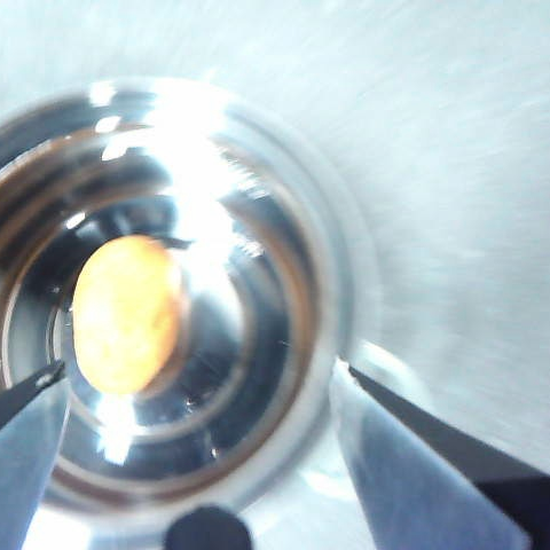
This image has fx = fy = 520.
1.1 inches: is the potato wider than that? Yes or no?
Yes
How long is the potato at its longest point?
3.4 inches
